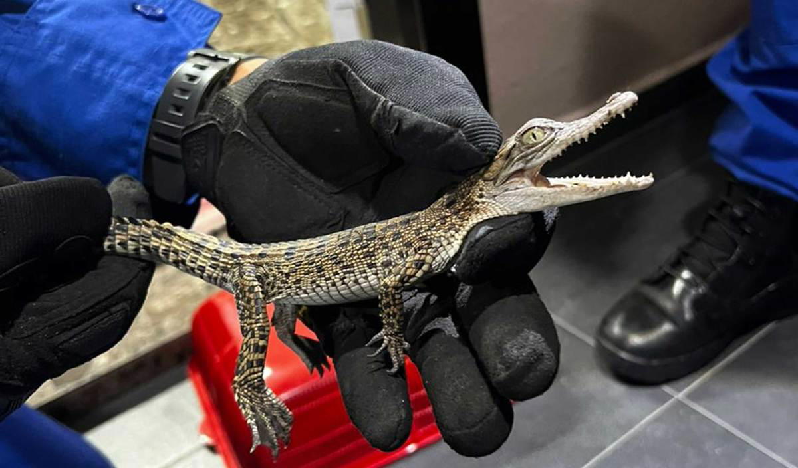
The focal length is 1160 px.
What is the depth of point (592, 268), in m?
0.743
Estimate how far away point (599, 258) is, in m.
0.751
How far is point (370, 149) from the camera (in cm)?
46.5
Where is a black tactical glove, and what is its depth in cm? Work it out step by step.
Location: (376, 172)
Edge pixels: (278, 60), (511, 424)
Size in the image = √((511 − 278)² + (424 − 60)²) = 432 px
Actual size ≈ 16.8 cm
Depth = focal length × actual size ÷ size in the image = 1160 × 16.8 ÷ 432 = 45.1 cm
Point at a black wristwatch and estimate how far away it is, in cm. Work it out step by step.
Location: (180, 116)
Edge pixels: (151, 192), (211, 48)
Size in the image = √((211 − 151)² + (192 − 48)²) = 156 px
Actual size ≈ 6.9 cm
Depth = focal length × actual size ÷ size in the image = 1160 × 6.9 ÷ 156 = 51.3 cm
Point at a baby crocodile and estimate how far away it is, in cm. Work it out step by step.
Location: (364, 255)
Edge pixels: (240, 307), (635, 100)
Size in the image = √((635 − 240)² + (307 − 100)²) = 446 px
Actual size ≈ 18.0 cm
Depth = focal length × actual size ÷ size in the image = 1160 × 18.0 ÷ 446 = 46.8 cm
